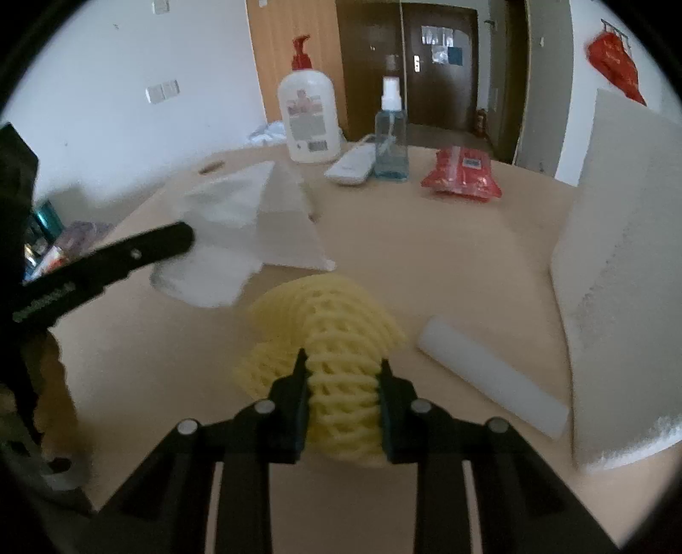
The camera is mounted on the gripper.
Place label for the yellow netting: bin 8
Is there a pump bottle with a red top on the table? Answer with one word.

Yes

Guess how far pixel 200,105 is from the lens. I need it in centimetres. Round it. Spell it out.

Ninety-four centimetres

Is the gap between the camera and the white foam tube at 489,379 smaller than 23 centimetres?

Yes

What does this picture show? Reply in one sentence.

A black gripper is holding a piece of yellow foam netting over a light wooden table with bottles and other small items on it.

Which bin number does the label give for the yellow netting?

Bin 8

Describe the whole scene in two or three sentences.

A wrist-mounted or hand-held camera looks over a light wooden table, where black gripper jaws hold yellow foam netting. Also on the table are a white cylinder, crumpled white sheets, a white pump bottle, a clear blue spray bottle and a red packet. Behind it are pale walls, a dark door and a red bag hanging on the right.

